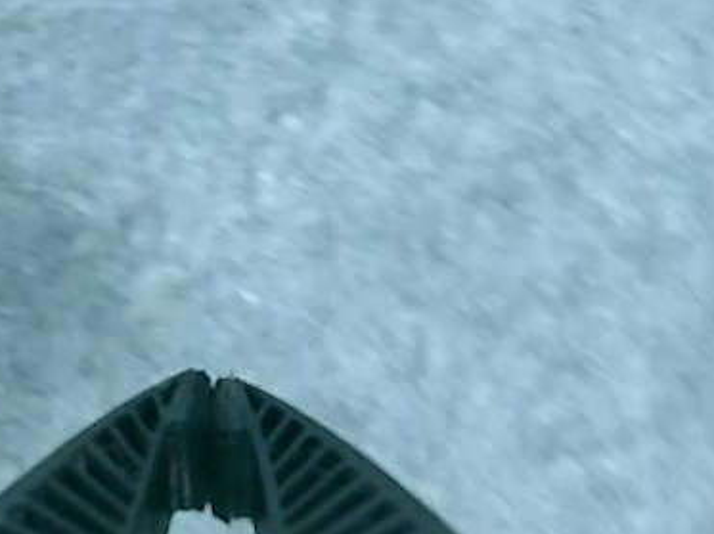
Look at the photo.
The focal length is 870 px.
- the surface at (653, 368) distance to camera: 190 mm
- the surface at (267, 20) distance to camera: 188 mm
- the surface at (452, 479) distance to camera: 195 mm
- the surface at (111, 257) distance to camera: 194 mm
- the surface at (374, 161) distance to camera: 190 mm
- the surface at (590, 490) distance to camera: 193 mm
